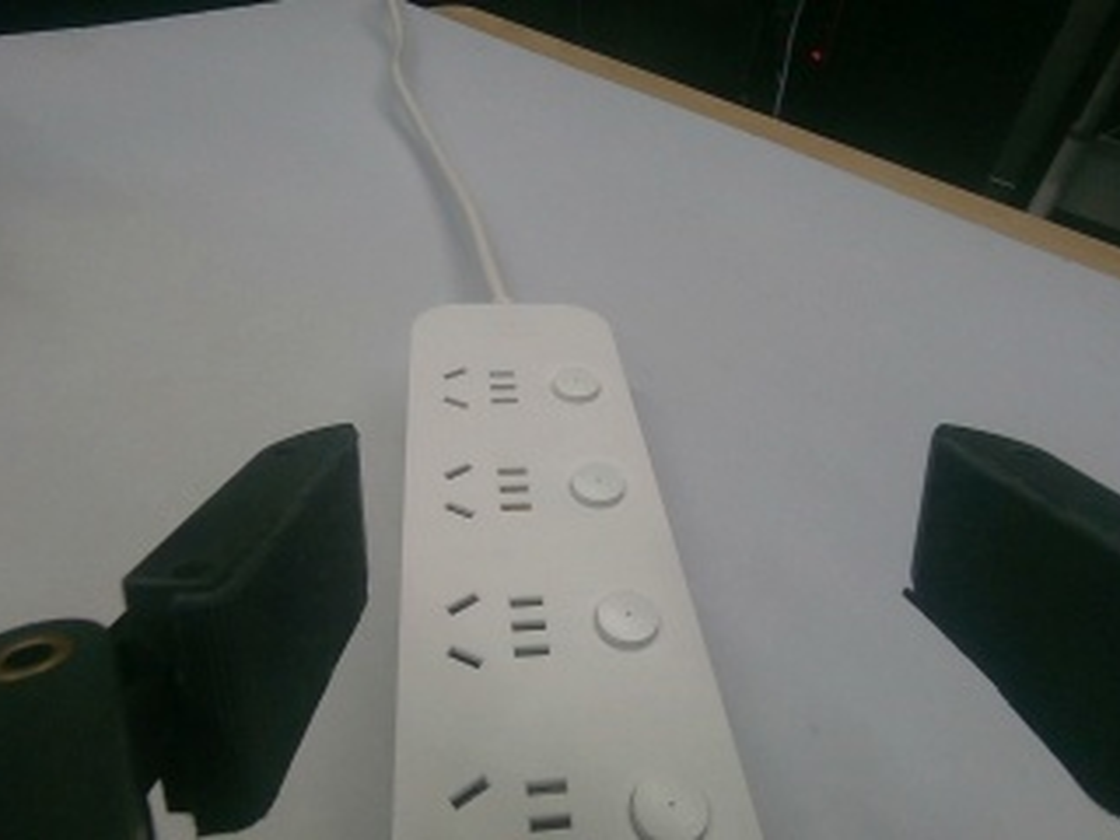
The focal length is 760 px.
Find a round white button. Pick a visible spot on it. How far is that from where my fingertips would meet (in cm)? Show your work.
Where the fingertips would meet: pixel (615, 463), depth ≈ 11.2 cm
Round white button: pixel (666, 806), depth ≈ 13.8 cm
Ahead = object depth − fingertip depth = 13.8 − 11.2 = 2.6 cm
Right of the fingertips ≈ 1.2 cm
Down from the fingertips ≈ 6.4 cm
Straight-line distance = √(ahead² + right² + down²) = √(2.6² + 1.2² + 6.4²) = 7.0 cm
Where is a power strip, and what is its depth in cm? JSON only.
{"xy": [565, 733], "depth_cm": 15.0}
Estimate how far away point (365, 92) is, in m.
0.498
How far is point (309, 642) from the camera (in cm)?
8.1
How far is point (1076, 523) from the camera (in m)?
0.074
